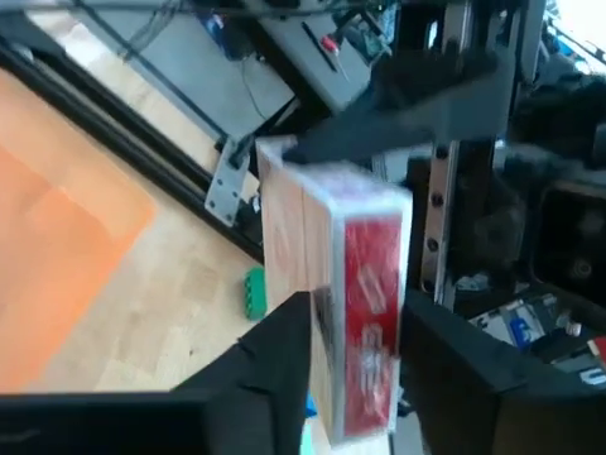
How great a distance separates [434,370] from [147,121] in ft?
1.853

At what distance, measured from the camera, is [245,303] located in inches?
21.87

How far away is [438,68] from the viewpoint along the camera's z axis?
0.147 meters

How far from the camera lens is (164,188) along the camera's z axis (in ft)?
1.784

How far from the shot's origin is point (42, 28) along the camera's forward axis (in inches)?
20.02

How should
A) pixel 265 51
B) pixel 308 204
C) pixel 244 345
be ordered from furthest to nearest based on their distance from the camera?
pixel 265 51, pixel 308 204, pixel 244 345

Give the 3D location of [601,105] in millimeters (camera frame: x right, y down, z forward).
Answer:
(160, -65, 213)

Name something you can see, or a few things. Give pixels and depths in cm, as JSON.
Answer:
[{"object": "box", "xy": [351, 331], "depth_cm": 9.3}]

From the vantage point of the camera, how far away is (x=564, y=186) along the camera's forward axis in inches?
6.08

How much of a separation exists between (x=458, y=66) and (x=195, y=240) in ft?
1.490

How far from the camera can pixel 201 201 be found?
1.858 ft

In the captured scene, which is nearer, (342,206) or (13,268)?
(342,206)

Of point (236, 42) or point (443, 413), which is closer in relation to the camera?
point (443, 413)

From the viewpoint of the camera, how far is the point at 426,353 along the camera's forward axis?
83 mm

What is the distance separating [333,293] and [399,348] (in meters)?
0.024

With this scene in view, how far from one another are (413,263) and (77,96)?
0.475 m

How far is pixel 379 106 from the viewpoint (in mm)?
150

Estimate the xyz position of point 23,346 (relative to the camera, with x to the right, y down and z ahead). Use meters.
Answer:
(-0.224, 0.096, 0.329)
